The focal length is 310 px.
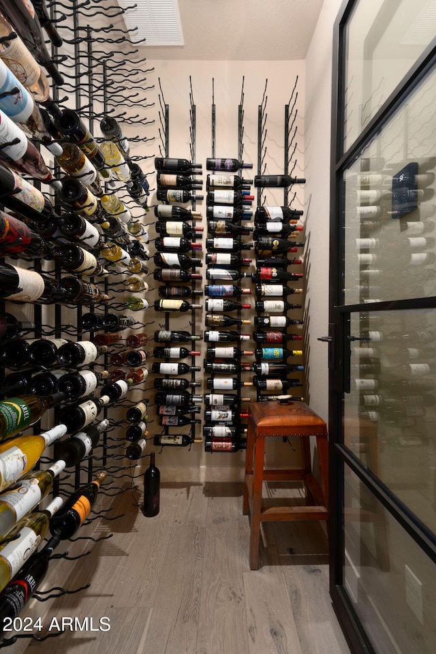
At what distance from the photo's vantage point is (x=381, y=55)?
99 centimetres

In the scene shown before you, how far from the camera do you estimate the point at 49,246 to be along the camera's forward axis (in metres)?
1.06

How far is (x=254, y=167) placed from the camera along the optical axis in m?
2.19

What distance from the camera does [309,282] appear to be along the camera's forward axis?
206 cm

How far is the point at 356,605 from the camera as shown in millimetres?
1116

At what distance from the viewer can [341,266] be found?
1.29 m

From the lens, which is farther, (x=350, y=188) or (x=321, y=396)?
(x=321, y=396)

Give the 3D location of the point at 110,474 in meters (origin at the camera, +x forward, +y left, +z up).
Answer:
(1.76, 0.62, -0.85)

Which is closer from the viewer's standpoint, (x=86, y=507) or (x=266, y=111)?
(x=86, y=507)

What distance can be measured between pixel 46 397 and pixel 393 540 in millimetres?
1170

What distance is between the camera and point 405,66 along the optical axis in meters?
0.85

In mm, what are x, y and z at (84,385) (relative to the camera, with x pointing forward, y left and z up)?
(1154, 505, -220)

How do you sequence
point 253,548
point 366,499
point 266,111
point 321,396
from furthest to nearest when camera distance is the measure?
point 266,111, point 321,396, point 253,548, point 366,499

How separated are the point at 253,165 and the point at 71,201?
54.5 inches

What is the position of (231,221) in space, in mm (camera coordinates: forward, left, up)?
(2029, -93, 699)

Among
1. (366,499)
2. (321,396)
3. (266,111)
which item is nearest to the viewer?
(366,499)

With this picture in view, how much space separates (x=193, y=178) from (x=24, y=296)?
1.59 meters

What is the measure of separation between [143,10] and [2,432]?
7.54ft

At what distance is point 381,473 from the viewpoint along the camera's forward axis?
97cm

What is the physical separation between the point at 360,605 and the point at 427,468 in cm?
72

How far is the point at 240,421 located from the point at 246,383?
286 mm

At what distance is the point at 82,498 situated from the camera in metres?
1.16
